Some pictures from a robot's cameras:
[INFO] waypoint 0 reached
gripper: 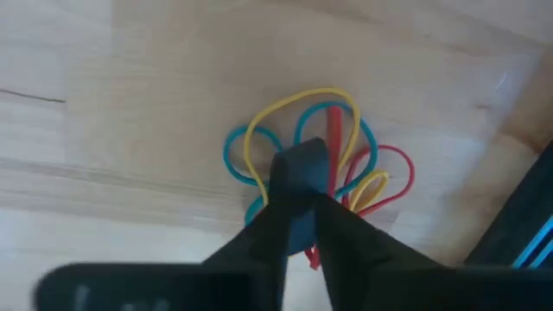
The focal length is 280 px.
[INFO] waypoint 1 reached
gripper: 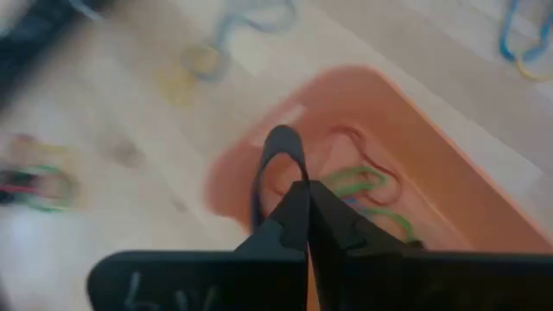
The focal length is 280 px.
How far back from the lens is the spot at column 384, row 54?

10.2in

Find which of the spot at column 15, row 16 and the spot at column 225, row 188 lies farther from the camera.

The spot at column 15, row 16

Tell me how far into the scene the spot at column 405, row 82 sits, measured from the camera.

9.8in

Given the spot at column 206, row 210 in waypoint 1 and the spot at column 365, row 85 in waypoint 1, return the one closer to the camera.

The spot at column 365, row 85 in waypoint 1

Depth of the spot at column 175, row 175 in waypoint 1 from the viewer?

11.3in

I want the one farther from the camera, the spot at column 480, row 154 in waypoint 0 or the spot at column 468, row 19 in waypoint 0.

The spot at column 480, row 154 in waypoint 0

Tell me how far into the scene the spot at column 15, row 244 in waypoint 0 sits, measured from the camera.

4.8in

